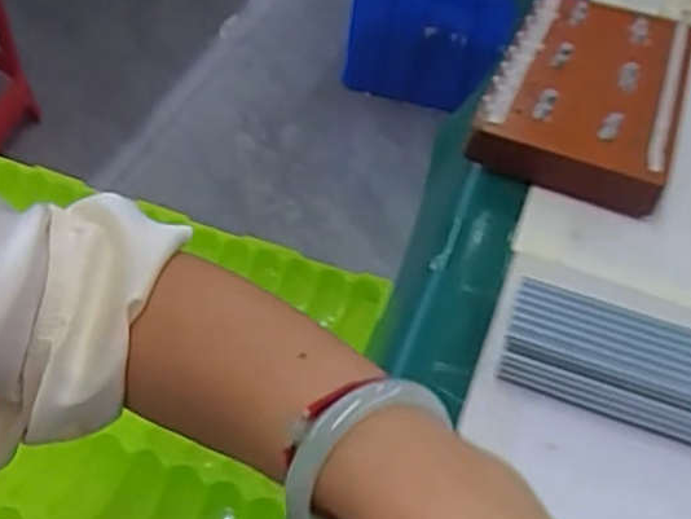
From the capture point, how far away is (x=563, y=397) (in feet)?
1.270

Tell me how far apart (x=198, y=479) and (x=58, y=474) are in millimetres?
98

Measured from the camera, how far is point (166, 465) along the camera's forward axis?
0.569m

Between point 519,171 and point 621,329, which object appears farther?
point 519,171

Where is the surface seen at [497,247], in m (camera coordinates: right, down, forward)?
(0.085, -0.007, 0.464)

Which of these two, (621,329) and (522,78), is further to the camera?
(522,78)

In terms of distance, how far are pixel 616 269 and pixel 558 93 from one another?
13.1 centimetres

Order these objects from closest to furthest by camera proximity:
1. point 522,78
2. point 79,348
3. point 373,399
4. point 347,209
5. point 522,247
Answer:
point 373,399, point 79,348, point 522,247, point 522,78, point 347,209

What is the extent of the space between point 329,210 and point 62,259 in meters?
1.566

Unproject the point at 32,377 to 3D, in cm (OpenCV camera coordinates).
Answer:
(-12.0, 4.5, 29.8)

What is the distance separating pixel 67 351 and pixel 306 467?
0.111 m

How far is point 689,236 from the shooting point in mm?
480

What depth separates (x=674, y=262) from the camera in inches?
18.18

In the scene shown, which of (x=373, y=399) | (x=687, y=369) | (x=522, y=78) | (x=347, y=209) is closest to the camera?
(x=373, y=399)

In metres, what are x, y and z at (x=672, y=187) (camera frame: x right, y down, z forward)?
(0.196, -0.044, 0.502)

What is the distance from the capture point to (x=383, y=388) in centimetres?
24.7

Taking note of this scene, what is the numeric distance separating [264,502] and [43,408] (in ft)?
0.915

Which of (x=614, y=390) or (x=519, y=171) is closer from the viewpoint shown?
(x=614, y=390)

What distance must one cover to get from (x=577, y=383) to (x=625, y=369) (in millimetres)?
22

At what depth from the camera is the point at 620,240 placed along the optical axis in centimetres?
47.4

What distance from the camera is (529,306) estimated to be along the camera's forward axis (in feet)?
1.346

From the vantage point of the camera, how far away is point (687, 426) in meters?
0.377

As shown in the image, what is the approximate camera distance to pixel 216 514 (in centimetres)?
55.1
